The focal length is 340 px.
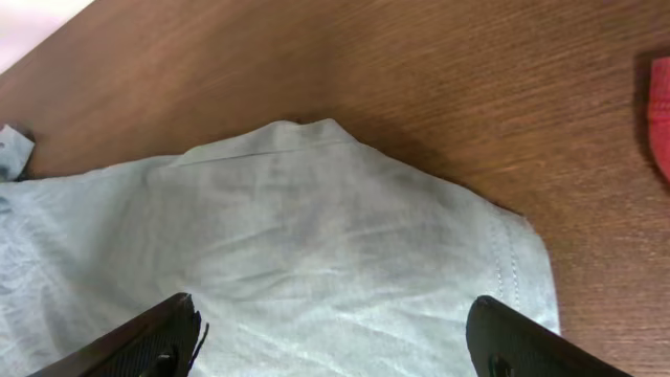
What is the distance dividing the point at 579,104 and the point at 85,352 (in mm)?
185

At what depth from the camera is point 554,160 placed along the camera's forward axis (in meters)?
0.147

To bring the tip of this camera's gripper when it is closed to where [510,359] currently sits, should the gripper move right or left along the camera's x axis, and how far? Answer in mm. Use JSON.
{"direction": "right", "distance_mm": 40}

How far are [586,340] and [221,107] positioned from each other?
24.0 centimetres

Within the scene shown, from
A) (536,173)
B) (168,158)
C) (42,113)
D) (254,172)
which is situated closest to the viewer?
(536,173)

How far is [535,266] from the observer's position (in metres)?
0.146

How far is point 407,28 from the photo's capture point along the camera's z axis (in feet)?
0.600

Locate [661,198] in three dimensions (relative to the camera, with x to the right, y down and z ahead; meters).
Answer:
(0.127, 0.004, 0.130)

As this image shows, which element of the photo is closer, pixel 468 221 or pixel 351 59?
pixel 468 221

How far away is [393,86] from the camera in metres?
0.184

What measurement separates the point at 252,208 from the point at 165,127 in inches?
4.31

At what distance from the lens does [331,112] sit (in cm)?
20.0

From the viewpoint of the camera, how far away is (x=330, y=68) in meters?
0.202

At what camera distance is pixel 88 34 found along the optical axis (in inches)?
12.95

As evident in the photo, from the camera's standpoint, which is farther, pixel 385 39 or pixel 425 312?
pixel 385 39

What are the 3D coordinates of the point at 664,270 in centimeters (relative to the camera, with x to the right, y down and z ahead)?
(12.6, 3.2, 12.8)

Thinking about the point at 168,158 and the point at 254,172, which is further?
the point at 168,158

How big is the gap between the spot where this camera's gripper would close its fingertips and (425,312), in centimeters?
8.9

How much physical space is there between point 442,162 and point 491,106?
0.035 m

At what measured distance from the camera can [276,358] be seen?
0.201 m

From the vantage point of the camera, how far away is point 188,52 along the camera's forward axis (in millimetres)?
260

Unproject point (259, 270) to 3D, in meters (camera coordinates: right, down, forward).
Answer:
(-0.046, 0.052, 0.213)

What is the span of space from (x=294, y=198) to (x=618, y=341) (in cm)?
16.3

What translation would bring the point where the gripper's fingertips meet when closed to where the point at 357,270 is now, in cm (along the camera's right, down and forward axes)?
(1.4, 1.0, 8.9)

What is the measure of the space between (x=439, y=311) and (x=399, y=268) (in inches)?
1.07

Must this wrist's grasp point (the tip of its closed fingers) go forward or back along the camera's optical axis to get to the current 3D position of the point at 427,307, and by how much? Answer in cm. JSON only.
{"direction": "forward", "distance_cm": 7.1}

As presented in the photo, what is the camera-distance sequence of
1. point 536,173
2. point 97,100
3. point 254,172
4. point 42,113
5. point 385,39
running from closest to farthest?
point 536,173
point 385,39
point 254,172
point 97,100
point 42,113
